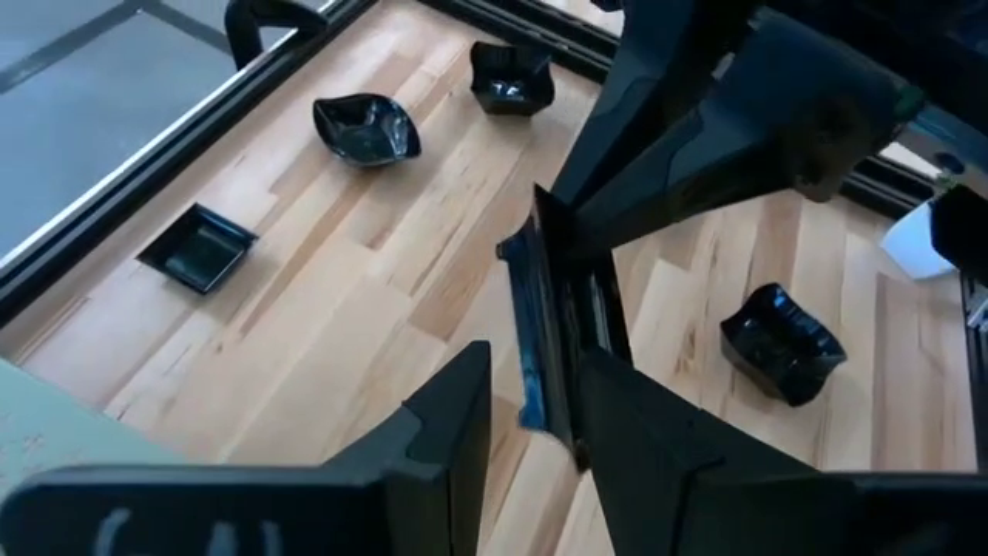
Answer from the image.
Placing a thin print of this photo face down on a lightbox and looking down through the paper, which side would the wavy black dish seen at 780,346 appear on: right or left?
left

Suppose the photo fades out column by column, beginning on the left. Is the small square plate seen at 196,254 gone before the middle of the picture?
yes

